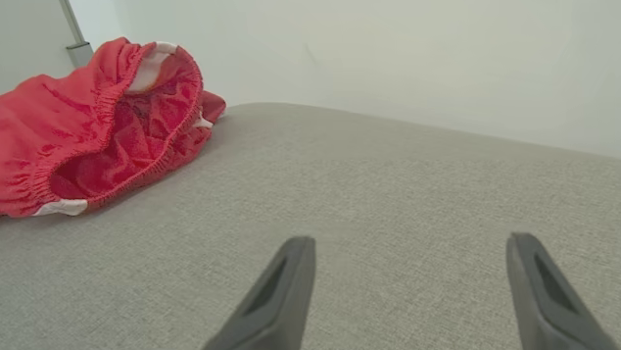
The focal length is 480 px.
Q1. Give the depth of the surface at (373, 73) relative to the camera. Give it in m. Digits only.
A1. 0.742

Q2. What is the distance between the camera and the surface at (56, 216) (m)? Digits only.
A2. 0.455

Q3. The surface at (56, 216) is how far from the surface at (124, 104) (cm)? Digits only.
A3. 11.2

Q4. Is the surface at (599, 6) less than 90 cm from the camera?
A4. yes

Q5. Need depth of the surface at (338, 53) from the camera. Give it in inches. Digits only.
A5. 30.6

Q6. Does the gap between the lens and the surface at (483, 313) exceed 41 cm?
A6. no

